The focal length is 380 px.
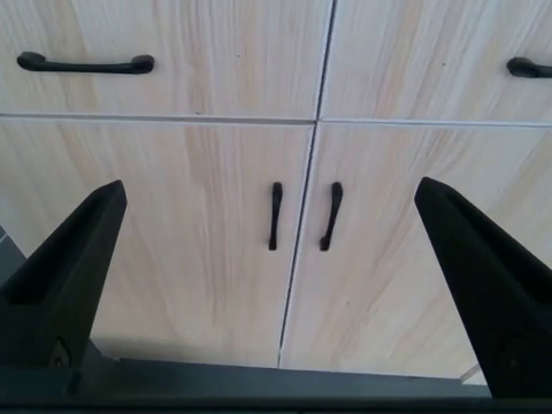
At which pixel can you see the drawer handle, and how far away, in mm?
(86, 68), 340 mm

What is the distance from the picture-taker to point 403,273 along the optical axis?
2.045 ft

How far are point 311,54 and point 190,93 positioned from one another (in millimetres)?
125

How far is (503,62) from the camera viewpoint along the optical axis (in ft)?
1.243

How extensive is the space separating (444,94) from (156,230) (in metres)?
0.402

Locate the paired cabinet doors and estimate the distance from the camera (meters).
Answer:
(223, 265), 0.605 meters

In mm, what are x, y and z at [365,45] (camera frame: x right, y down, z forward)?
(82, -149, 355)

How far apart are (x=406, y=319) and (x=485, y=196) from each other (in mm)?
323

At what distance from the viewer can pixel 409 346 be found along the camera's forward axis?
837 mm

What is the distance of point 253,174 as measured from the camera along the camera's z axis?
461 mm

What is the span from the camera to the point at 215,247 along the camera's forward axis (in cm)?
57.1

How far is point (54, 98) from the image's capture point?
38.1 cm

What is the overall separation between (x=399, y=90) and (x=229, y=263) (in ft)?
1.169

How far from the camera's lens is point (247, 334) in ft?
2.659

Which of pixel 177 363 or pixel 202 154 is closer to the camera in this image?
pixel 202 154

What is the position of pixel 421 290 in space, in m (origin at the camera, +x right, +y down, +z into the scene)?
(0.247, 0.141, 0.664)

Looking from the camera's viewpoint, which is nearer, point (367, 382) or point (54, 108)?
point (54, 108)

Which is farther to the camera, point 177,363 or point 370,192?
point 177,363

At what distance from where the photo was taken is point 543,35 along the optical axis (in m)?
0.362
